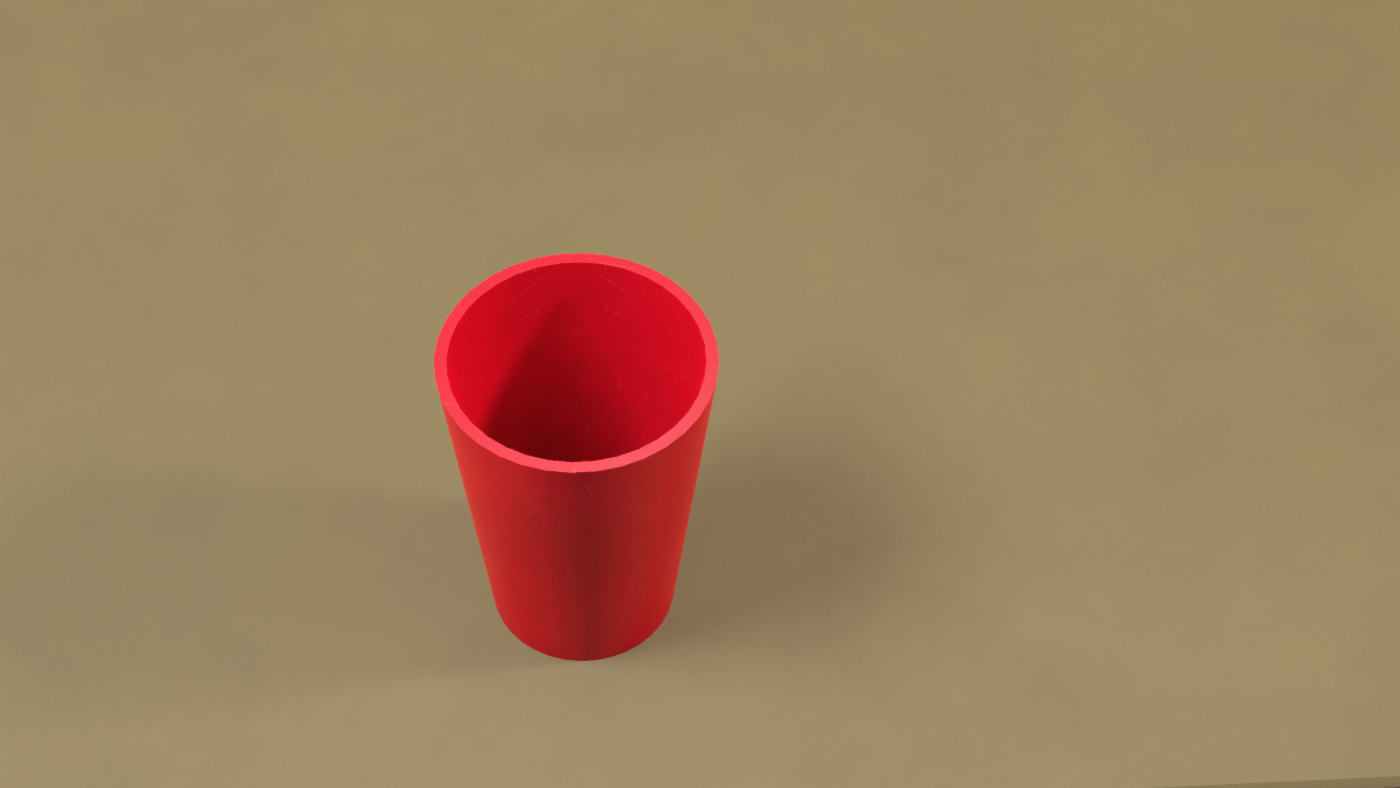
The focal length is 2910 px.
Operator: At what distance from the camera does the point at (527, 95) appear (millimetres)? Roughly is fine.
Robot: It's roughly 884 mm from the lens.
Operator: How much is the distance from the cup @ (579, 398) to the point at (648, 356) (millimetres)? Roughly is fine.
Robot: It comes to 28 mm.
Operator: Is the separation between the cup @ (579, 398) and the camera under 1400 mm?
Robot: Yes
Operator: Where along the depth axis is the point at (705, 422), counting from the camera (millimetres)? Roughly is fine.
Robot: Roughly 697 mm from the viewpoint.
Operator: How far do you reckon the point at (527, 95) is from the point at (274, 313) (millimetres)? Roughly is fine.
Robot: About 112 mm, straight-line.
